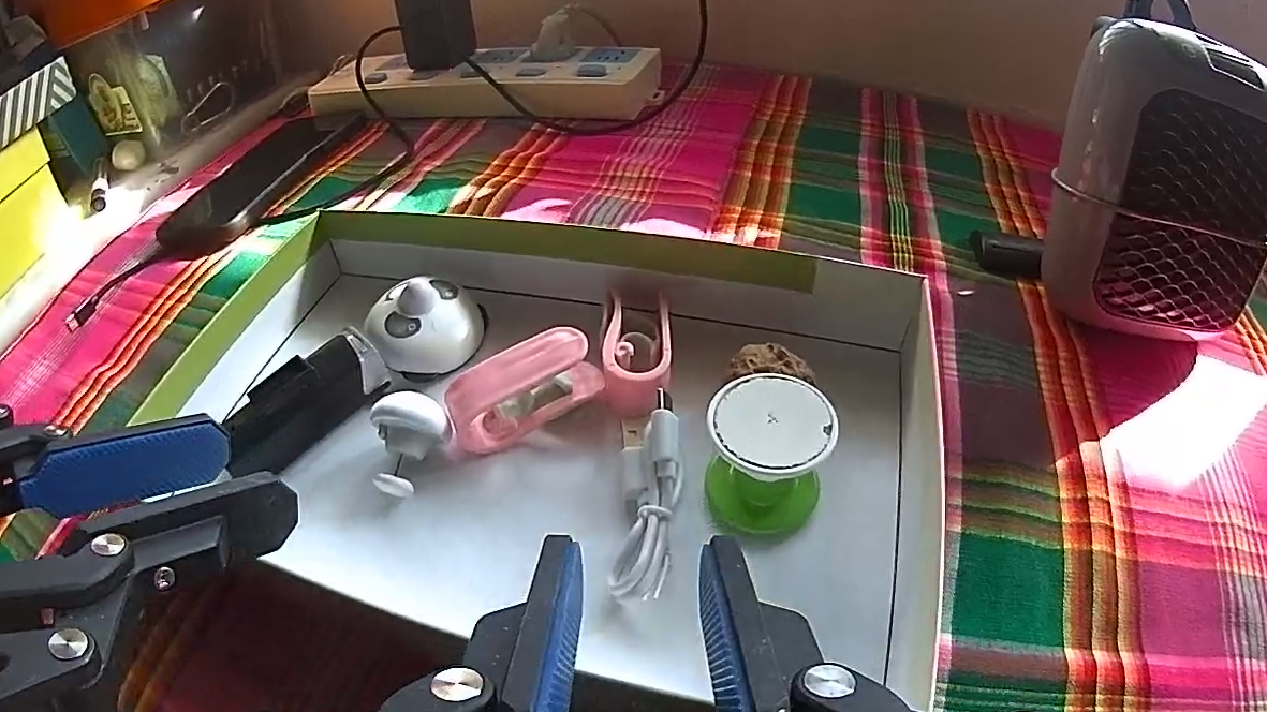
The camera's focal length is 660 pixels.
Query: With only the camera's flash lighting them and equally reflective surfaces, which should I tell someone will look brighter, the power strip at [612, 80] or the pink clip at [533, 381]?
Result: the pink clip
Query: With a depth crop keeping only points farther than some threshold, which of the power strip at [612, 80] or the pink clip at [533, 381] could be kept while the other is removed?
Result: the power strip
